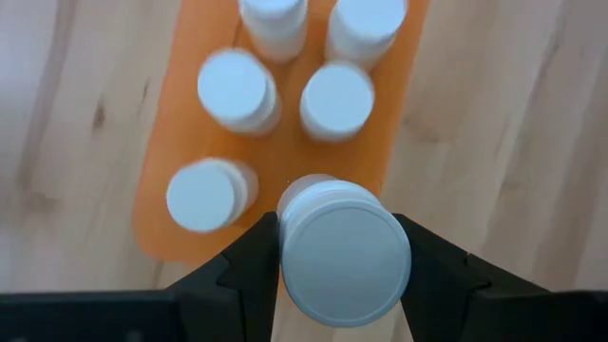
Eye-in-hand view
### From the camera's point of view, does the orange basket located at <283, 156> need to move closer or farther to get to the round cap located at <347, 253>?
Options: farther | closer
closer

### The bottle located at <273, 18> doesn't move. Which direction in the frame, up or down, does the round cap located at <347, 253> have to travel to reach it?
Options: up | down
up

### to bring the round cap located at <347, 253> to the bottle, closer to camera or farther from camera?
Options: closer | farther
farther

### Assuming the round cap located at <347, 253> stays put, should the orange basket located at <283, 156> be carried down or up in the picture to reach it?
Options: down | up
down

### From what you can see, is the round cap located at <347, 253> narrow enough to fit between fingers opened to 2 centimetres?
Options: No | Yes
No

